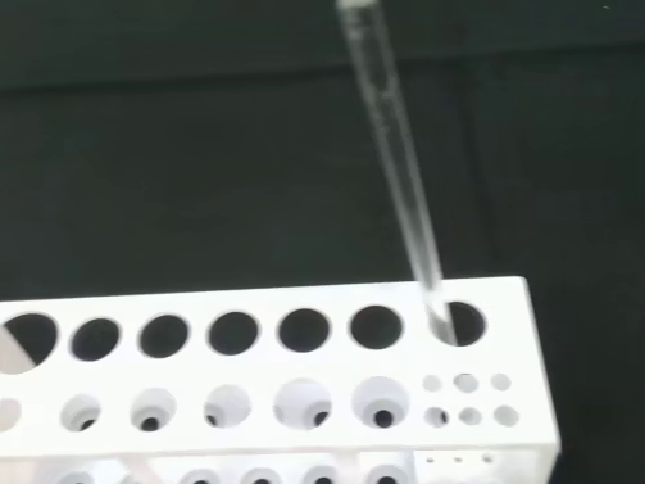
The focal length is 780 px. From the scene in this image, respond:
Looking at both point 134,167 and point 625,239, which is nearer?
point 625,239

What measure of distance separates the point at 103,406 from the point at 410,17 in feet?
1.25

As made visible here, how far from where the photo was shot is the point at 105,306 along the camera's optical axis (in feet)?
1.06

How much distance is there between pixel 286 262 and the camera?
1.440ft

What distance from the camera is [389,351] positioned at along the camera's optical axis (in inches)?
11.74

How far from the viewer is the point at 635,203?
1.454 feet

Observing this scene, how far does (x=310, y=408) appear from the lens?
37.7 cm

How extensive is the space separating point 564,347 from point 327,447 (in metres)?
0.17

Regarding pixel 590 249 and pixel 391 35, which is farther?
pixel 391 35

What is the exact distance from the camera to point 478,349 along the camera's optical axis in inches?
11.60

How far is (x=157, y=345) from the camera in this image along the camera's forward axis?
0.41 meters

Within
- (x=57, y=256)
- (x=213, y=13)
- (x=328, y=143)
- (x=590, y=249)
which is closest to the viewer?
(x=590, y=249)

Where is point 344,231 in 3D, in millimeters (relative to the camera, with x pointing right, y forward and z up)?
(13, 449, 6)

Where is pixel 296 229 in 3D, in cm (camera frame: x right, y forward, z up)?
(-1.5, 45.3, 0.7)

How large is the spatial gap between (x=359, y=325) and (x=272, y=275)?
0.06 metres

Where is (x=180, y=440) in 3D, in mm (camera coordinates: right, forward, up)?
(-52, 283, -72)

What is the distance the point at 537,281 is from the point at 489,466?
11.7 centimetres

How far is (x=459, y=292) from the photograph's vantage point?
311 millimetres

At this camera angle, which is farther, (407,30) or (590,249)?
(407,30)

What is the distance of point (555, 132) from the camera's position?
48.2 cm

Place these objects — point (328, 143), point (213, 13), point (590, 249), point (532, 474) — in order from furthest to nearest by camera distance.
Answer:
point (213, 13) > point (328, 143) > point (590, 249) > point (532, 474)

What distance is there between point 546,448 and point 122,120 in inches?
14.27

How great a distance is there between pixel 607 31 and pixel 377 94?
40.1cm
